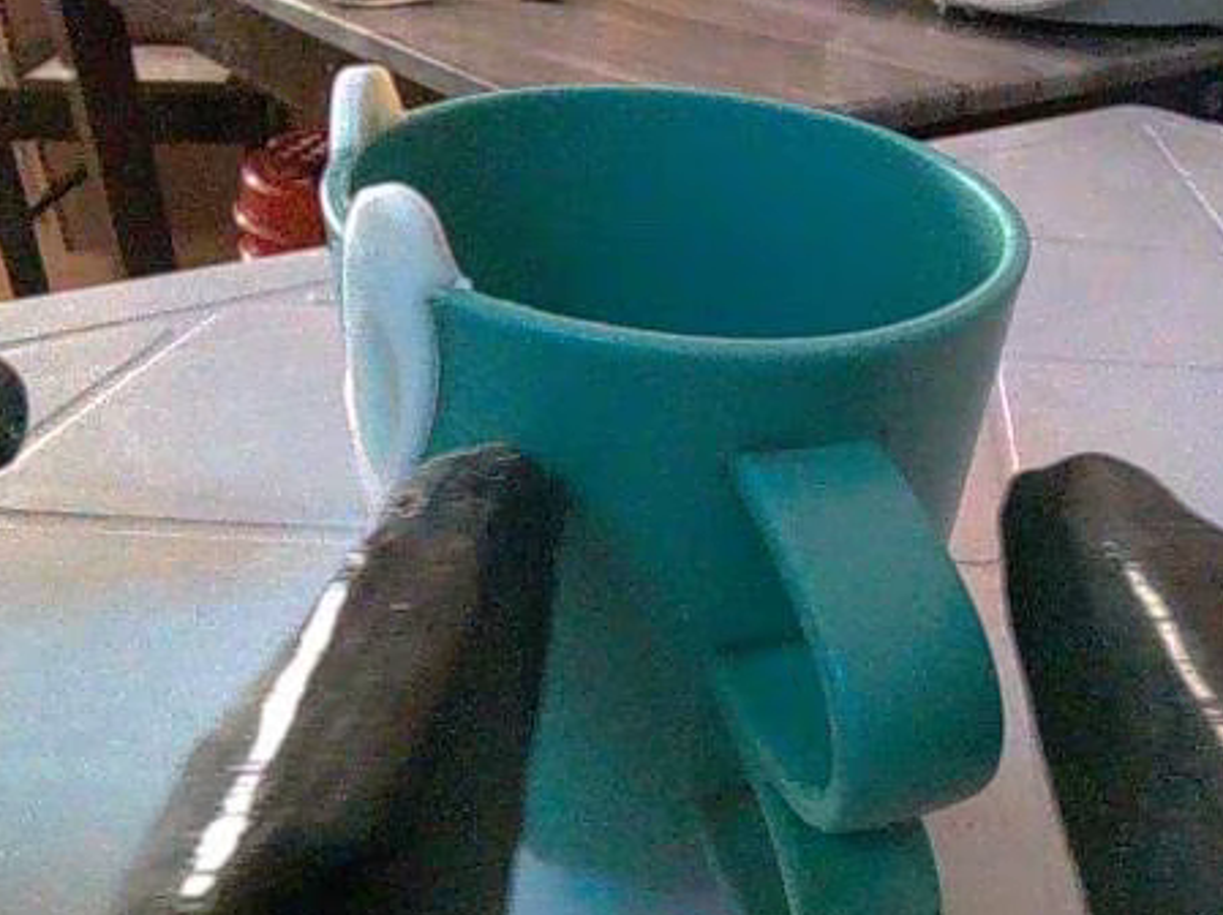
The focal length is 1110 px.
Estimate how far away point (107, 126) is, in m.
1.219
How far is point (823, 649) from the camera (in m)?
0.089
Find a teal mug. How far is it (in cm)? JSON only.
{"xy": [728, 309], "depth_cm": 17.2}
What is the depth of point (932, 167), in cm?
14.9
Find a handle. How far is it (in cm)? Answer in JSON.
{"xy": [867, 717], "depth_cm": 7.8}
